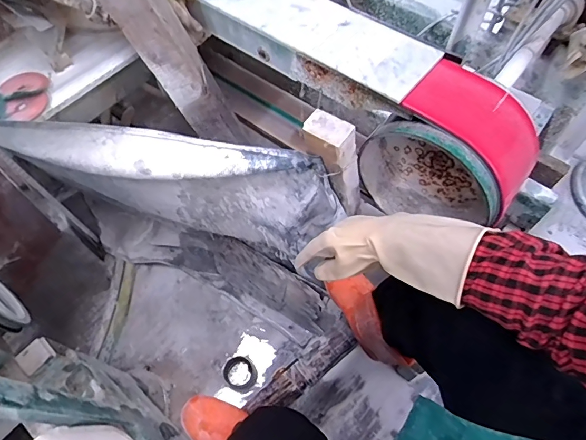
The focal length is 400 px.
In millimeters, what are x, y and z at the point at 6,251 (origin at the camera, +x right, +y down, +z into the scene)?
(-805, 89, 1122)

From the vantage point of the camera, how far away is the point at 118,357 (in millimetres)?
1146

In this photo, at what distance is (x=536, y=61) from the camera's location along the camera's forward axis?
3.498 ft

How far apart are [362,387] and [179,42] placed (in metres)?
0.95

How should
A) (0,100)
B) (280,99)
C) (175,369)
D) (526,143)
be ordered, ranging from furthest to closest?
1. (175,369)
2. (280,99)
3. (0,100)
4. (526,143)

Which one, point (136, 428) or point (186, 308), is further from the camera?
point (186, 308)

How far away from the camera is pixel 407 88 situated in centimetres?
64.4

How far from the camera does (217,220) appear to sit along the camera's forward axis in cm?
98.9

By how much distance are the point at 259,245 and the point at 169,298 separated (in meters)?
0.37

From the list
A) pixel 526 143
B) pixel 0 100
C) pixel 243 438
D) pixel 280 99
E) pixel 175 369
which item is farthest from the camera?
pixel 175 369

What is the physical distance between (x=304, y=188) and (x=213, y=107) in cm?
28.3

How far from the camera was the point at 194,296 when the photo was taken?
1243 mm

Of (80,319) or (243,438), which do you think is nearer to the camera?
(243,438)

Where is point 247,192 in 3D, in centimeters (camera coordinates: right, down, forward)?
(-9.7, -5.8, 85.1)

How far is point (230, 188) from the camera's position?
83.5 centimetres

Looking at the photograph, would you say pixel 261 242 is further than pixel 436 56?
Yes

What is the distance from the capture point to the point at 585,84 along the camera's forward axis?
1019 millimetres

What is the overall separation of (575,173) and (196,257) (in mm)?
1340

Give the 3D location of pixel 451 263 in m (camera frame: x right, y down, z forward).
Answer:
(0.157, 0.043, 0.395)

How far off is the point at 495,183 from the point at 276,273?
62.0 centimetres

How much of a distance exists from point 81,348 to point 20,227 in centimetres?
39.0

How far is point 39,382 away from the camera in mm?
708

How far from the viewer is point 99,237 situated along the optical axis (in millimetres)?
1279
